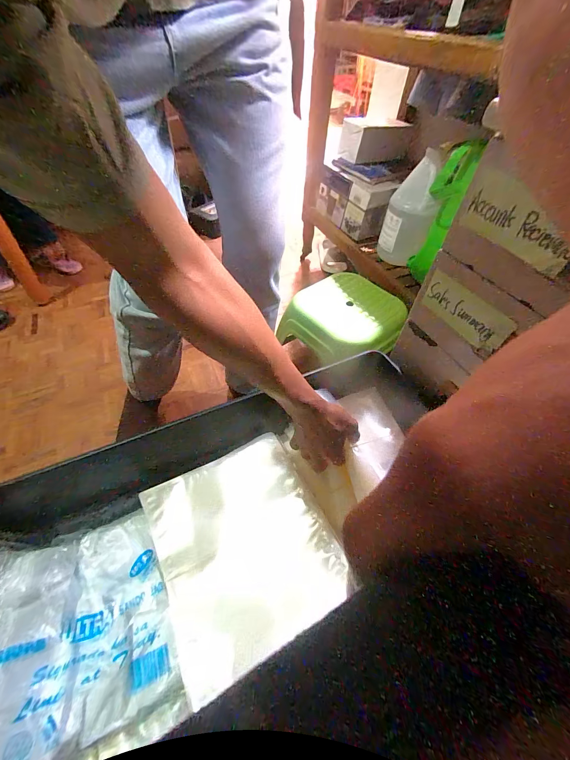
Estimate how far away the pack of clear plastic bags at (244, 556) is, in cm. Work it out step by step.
Edges: (183, 474), (267, 657)
Actual size ≈ 32.3 cm
Apparent size = √((267 − 183)² + (657 − 474)²) = 201 px
Focal length ≈ 290 px
Distance from the camera = focal length × actual size / apparent size = 290 × 32.3 / 201 = 46.6 cm
